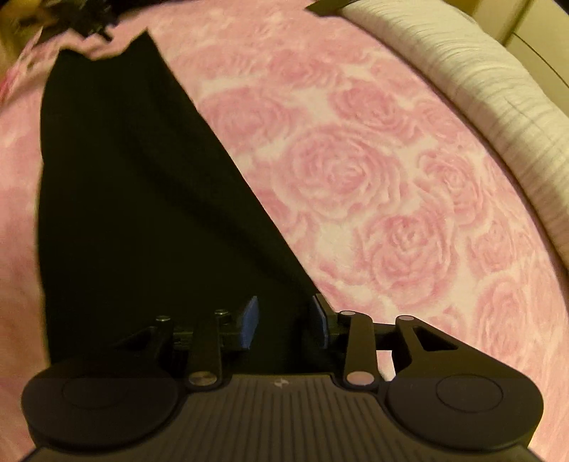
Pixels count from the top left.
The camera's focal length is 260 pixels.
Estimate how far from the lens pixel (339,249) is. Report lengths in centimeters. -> 22cm.
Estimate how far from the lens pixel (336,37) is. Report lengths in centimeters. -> 41cm.
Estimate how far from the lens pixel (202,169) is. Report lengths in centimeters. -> 23cm.
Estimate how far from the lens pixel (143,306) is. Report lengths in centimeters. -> 17cm.
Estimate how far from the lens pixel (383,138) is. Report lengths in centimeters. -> 29cm.
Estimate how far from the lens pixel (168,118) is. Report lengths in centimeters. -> 25cm.
